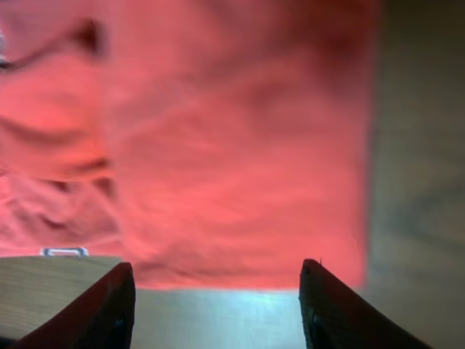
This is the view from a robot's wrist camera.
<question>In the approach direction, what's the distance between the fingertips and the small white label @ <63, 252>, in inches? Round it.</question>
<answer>Around 5 in.</answer>
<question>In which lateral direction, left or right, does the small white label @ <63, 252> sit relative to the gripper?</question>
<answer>Left.</answer>
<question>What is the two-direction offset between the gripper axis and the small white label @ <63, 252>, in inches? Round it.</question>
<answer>Left 5 in, down 4 in.</answer>
